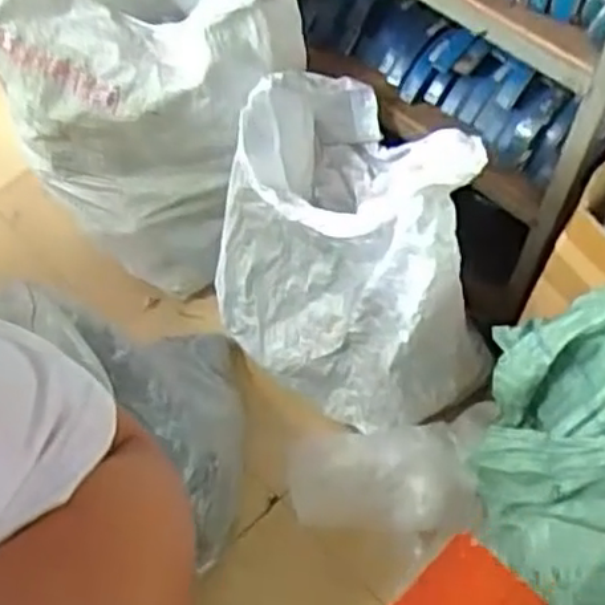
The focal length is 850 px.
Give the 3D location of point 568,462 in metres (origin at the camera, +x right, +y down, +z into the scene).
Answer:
(0.366, 0.220, 1.192)

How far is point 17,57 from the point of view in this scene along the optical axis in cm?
142.4

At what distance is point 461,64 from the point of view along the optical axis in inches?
56.31

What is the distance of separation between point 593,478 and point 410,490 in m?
0.335

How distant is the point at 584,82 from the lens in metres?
1.161

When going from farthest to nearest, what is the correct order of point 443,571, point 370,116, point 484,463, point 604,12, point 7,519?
1. point 370,116
2. point 484,463
3. point 604,12
4. point 443,571
5. point 7,519

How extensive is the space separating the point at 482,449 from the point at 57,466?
3.643 feet

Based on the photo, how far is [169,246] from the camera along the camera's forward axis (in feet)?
5.603

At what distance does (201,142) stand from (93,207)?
272 mm

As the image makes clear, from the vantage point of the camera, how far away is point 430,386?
147.5 cm

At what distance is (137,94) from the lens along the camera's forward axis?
1388mm

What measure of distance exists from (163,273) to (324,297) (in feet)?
1.318

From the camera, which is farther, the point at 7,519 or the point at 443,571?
the point at 443,571

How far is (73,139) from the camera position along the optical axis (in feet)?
4.902

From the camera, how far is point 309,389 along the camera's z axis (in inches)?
62.47

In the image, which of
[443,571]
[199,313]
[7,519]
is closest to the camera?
[7,519]

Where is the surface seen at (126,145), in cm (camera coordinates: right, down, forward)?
(-31.2, -27.8, 150.1)

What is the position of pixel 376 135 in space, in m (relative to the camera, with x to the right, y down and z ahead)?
(0.126, -0.286, 1.469)

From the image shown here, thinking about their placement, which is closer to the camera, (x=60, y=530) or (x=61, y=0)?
(x=60, y=530)

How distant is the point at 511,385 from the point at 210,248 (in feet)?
2.256

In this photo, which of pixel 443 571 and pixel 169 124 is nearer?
pixel 443 571

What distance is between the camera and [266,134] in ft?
4.482

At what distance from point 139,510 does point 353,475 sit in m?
1.239
